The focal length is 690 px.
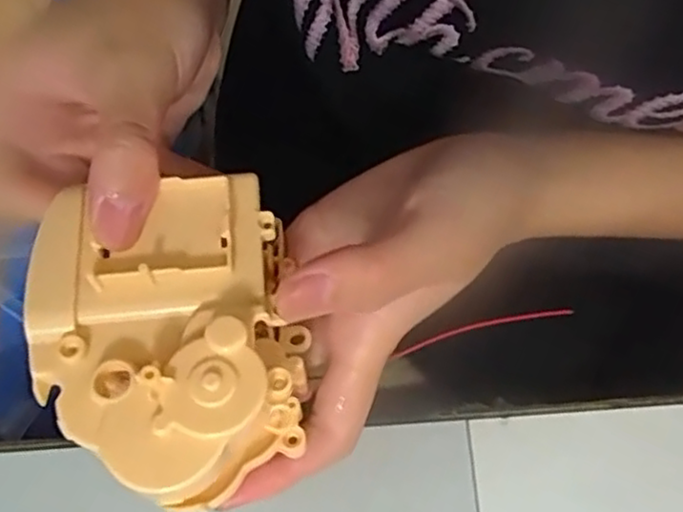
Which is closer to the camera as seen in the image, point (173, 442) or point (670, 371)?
point (173, 442)

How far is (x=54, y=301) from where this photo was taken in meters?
0.200

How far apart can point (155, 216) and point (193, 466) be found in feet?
0.255

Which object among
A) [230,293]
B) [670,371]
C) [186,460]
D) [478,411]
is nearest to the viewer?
[186,460]

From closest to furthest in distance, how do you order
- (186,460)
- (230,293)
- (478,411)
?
(186,460) < (230,293) < (478,411)

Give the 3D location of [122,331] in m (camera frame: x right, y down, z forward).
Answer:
(-0.063, 0.022, 0.200)

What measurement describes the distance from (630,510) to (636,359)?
5.66 inches

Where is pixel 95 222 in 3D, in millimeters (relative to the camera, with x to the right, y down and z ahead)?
(-72, -10, 201)

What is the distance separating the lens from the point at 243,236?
0.209m

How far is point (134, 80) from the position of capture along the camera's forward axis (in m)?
0.206

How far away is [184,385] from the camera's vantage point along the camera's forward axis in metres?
0.181

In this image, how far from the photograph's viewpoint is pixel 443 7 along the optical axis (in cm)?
26.0

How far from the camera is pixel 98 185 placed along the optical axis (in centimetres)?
20.0

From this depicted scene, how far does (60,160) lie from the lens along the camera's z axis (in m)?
0.710

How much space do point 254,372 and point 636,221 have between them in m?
0.190

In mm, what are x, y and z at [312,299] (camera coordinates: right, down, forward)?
(-8, 12, 180)

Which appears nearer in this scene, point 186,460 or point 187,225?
point 186,460

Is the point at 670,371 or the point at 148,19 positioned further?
the point at 670,371

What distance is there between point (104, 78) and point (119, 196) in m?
0.038

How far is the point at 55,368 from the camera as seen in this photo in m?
0.195

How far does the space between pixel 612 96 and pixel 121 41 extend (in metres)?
0.173

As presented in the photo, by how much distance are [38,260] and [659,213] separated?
24.3 cm

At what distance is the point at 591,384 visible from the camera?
42.3cm
